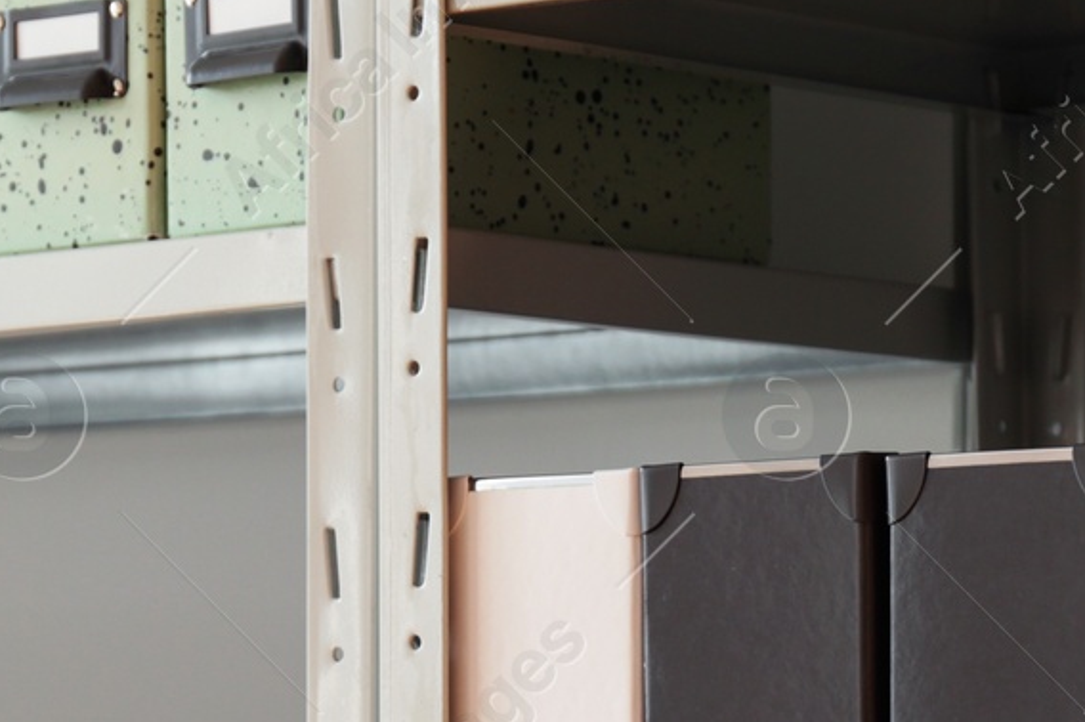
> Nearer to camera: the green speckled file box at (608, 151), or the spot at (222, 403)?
The green speckled file box at (608, 151) is closest.
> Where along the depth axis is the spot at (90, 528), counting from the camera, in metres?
2.42 meters from the camera.
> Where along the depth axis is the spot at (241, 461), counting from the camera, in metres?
I'd say 2.36 meters.
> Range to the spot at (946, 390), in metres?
2.13 meters.
